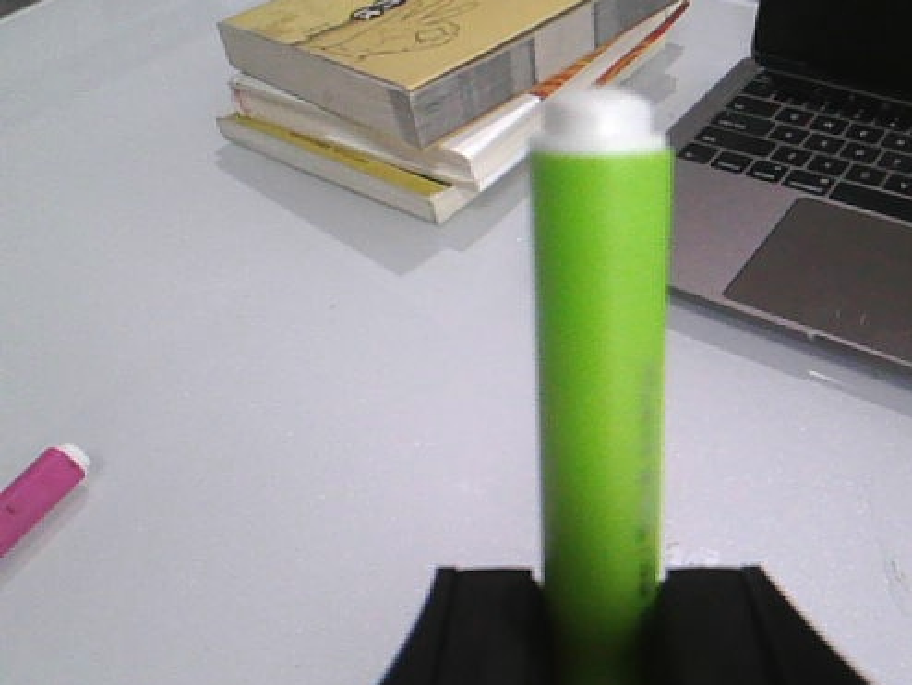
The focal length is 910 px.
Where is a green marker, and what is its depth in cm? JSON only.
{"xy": [600, 163], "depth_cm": 8.4}
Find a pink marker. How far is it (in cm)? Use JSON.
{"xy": [50, 477], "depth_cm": 31.9}
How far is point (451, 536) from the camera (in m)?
0.31
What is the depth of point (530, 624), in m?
0.10
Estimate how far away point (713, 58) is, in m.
0.55
